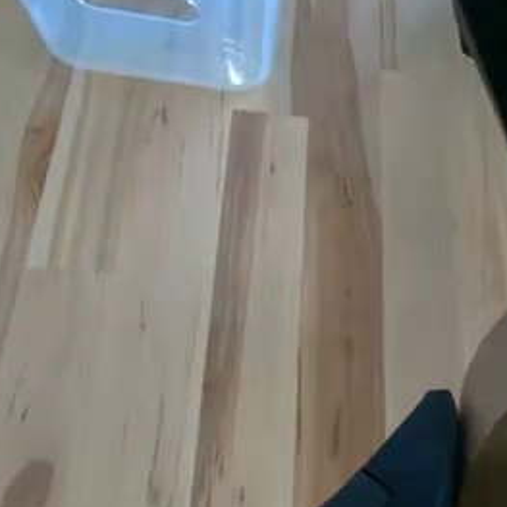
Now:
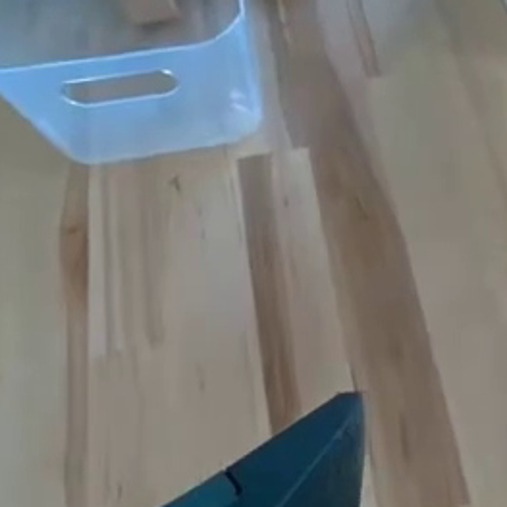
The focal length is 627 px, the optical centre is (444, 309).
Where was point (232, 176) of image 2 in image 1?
[223, 124]
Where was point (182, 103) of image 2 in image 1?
[194, 36]
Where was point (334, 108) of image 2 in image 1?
[342, 88]
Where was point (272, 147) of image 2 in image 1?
[271, 108]
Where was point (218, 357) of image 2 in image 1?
[165, 302]
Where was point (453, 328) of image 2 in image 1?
[410, 334]
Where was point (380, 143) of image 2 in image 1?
[380, 135]
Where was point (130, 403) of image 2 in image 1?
[58, 326]
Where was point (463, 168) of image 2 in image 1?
[454, 182]
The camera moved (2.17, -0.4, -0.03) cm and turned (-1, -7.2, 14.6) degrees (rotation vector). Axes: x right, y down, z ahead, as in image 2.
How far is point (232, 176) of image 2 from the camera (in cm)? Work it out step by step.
Same point in image 1: (223, 124)
Lens distortion: small
With the camera's turn undone = (223, 124) rotated by (1, 7.2, -14.6) degrees = (268, 170)
Disparity in x = 268 - 232 = 36 px
Pixels from centre = 268 - 444 = -176 px
Depth = (focal length * move right - pixels from centre * move ahead) / disparity = (627 * 2.17 - (-176) * (-0.03)) / 36 = (1360.59 - 5.28) / 36 = 1355.31 / 36 = 37.6 cm
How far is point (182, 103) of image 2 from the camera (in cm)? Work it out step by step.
Same point in image 1: (194, 36)
Lens distortion: small
With the camera's turn undone = (194, 36) rotated by (1, 7.2, -14.6) degrees = (221, 96)
Disparity in x = 221 - 182 = 39 px
Pixels from centre = 221 - 444 = -223 px
Depth = (focal length * move right - pixels from centre * move ahead) / disparity = (627 * 2.17 - (-223) * (-0.03)) / 39 = (1360.59 - 6.69) / 39 = 1353.9 / 39 = 34.7 cm
